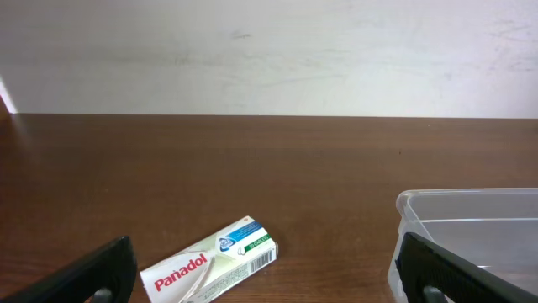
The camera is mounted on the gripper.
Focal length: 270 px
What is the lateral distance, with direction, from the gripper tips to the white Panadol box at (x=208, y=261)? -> 0.056 meters left
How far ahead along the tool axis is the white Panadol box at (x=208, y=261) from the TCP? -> 0.111 meters
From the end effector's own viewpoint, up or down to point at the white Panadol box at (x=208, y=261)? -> down
